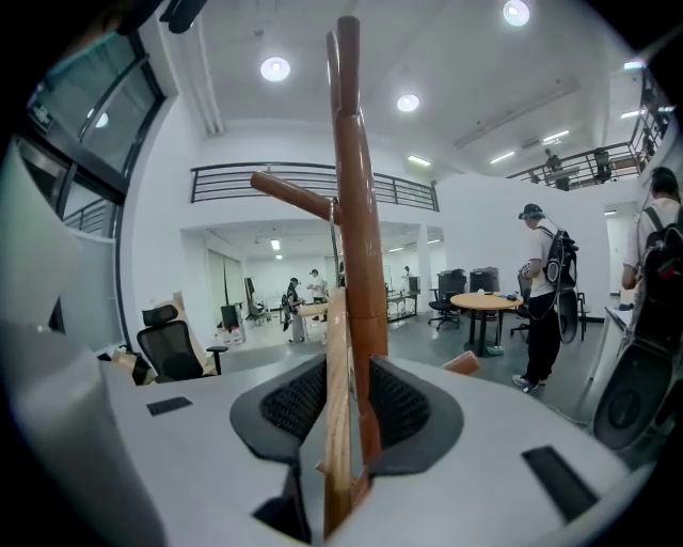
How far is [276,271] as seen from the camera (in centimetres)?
670.2

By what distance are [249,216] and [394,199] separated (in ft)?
11.771

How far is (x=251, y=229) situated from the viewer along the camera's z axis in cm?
338.4

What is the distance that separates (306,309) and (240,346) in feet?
6.277

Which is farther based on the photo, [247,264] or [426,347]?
[247,264]

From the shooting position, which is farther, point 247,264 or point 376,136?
point 247,264

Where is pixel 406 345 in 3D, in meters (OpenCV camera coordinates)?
(1.117, 1.290, 2.658)

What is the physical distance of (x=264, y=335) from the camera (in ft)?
13.679

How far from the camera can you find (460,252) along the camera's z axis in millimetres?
3863

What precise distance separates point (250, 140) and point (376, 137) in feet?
11.129

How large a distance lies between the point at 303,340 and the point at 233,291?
154.30 inches

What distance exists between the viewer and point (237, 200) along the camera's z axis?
2695 millimetres

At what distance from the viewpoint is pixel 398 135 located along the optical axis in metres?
3.672

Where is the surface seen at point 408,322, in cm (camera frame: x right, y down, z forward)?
(166.4, 124.8, 392.5)

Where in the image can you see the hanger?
[337, 405]

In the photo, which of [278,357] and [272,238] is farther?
[272,238]

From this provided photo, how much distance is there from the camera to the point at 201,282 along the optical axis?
116.46 inches

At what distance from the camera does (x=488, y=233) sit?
3.117m
